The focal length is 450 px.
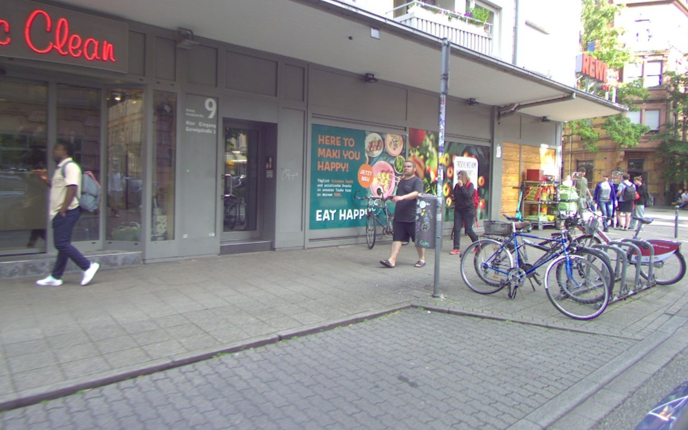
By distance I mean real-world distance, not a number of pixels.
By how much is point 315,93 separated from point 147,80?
3.17 m

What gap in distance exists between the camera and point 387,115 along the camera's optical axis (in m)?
9.77

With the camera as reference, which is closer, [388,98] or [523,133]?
[388,98]

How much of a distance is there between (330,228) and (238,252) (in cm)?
203

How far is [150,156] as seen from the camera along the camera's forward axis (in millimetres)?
6765

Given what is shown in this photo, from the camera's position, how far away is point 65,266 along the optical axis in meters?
5.10

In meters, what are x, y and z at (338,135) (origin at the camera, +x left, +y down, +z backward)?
(0.11, -1.52, -8.86)

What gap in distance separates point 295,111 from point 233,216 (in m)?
2.73

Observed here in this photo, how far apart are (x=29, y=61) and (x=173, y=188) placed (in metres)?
2.48

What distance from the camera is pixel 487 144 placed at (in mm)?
12582

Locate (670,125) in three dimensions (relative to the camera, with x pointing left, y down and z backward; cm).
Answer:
(-2513, -671, -3714)

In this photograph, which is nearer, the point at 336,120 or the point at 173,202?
the point at 173,202

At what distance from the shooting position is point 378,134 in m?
9.61

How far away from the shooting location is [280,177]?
7.94 meters

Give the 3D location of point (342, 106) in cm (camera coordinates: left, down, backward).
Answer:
(5, -206, -885)

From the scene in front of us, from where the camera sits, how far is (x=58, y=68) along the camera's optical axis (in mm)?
5422

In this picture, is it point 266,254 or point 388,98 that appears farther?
point 388,98

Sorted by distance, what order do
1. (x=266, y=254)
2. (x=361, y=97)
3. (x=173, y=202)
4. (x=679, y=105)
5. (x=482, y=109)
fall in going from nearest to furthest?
(x=173, y=202), (x=266, y=254), (x=361, y=97), (x=482, y=109), (x=679, y=105)

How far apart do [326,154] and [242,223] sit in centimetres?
227

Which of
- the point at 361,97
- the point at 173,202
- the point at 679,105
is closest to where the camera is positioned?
the point at 173,202

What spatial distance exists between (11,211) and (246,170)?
427cm

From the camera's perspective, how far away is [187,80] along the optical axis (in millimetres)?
6606

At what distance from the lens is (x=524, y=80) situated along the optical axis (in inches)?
405
